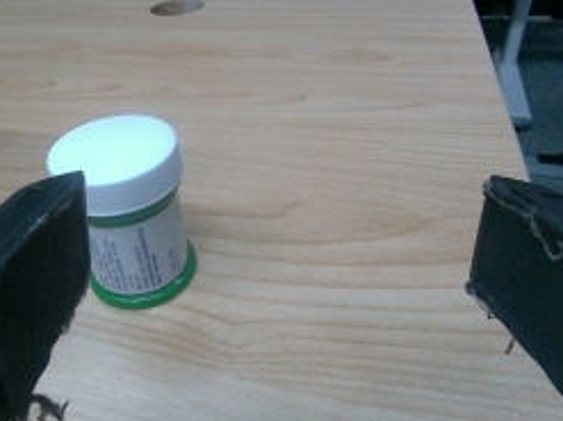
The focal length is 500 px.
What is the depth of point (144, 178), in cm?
14.4
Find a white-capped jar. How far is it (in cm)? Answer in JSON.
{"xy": [119, 149], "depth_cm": 15.4}
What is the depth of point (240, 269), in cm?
18.2
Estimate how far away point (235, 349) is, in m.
0.15
